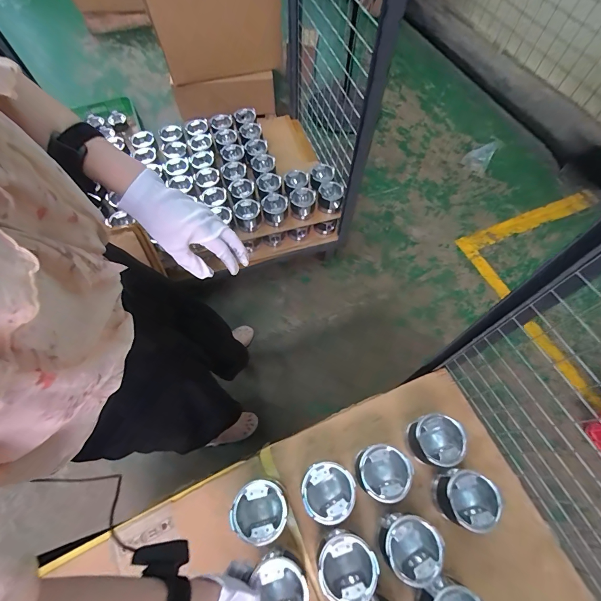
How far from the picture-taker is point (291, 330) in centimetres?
143.5

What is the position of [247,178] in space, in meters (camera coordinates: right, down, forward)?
(-0.216, -0.501, 1.308)

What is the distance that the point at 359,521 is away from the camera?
0.672m

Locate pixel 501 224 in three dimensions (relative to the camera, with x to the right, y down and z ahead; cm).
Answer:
(112.8, -42.6, 178.7)

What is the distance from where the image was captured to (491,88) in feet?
7.257

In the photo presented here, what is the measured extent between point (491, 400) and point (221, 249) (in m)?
0.647

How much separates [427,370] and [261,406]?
2.368ft

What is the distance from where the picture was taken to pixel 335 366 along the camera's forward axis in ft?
4.621

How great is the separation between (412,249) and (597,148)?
4.425 feet

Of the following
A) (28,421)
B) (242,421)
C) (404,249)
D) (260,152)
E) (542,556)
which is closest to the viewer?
(28,421)

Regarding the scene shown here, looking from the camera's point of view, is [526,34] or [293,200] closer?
[293,200]

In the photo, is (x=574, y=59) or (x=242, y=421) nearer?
(x=242, y=421)

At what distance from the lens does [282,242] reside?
1.361 meters

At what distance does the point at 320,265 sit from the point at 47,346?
4.616 feet

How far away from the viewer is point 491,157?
187.6cm

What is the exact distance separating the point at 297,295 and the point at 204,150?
0.753 metres

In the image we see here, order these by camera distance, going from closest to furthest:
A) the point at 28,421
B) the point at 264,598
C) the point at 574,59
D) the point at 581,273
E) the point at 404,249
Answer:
the point at 28,421
the point at 581,273
the point at 264,598
the point at 404,249
the point at 574,59

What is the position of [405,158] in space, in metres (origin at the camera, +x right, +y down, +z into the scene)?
(0.637, -0.860, 1.933)

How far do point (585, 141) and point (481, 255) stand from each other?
108.2 cm

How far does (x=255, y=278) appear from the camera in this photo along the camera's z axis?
60.39 inches

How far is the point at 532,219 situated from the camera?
1.713 metres

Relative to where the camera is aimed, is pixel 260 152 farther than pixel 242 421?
Yes

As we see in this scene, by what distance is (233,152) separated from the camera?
1.361 m
